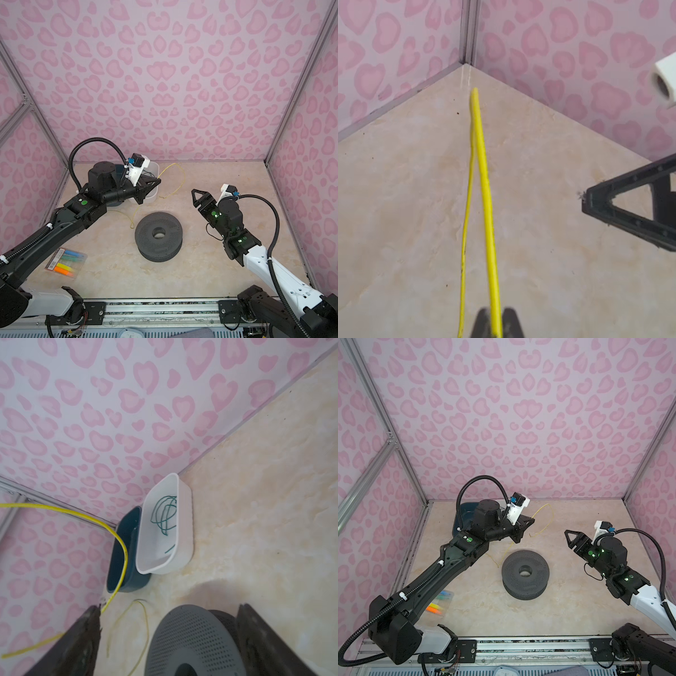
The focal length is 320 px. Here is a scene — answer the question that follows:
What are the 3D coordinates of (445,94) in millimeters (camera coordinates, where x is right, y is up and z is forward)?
(-142, 159, 706)

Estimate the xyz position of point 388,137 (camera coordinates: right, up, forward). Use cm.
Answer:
(-22.6, 5.8, 59.4)

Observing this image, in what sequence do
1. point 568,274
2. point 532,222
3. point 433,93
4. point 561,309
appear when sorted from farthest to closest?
point 433,93 → point 532,222 → point 568,274 → point 561,309

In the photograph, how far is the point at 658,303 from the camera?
0.478 m

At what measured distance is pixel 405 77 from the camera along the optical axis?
2.263 ft

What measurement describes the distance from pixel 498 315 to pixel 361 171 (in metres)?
0.505

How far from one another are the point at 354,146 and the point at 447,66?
341mm

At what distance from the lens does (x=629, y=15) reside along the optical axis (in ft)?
1.996

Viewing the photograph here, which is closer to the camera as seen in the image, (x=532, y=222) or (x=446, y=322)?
(x=446, y=322)

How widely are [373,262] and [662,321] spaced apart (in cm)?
40.3

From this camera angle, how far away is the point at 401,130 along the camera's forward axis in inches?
24.00

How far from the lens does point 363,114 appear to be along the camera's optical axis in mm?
637

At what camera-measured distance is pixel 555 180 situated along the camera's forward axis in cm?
59.7

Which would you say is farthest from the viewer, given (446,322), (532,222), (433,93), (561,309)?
(433,93)

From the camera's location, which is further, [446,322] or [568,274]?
[568,274]

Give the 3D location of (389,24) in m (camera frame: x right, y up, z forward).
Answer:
(-0.225, 0.258, 0.584)

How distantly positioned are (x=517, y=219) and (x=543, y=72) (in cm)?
38.8

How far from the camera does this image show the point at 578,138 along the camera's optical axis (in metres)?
0.683

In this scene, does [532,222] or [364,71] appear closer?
[532,222]

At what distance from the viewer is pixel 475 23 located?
2.532ft

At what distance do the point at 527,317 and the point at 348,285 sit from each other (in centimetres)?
23.5

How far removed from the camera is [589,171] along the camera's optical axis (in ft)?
2.048

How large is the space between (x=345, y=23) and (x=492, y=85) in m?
0.345
